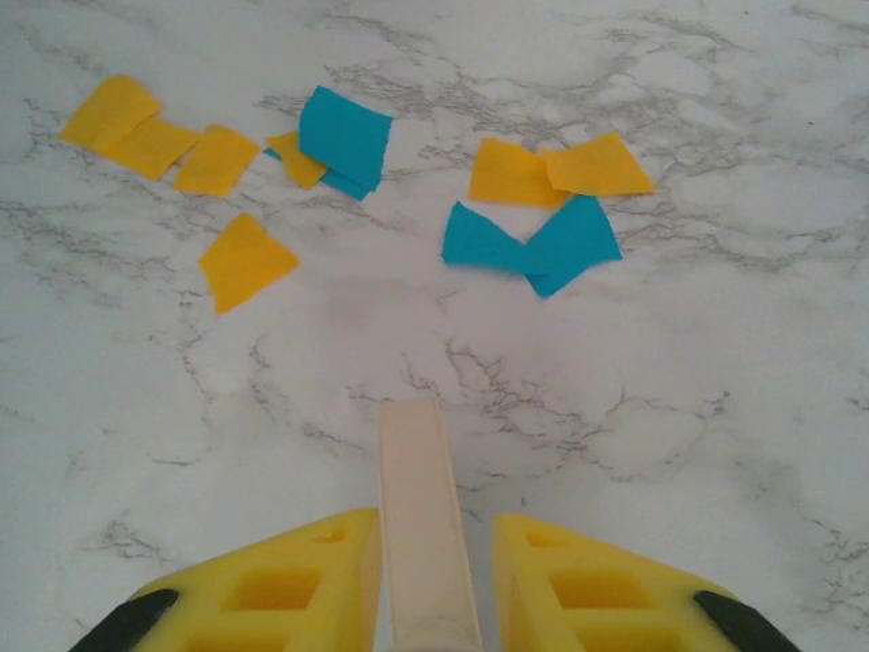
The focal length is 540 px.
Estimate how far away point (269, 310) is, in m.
0.289
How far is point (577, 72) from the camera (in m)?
0.375
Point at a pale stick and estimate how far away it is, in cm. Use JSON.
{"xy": [424, 503], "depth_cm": 8.9}
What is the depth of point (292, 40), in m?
0.383
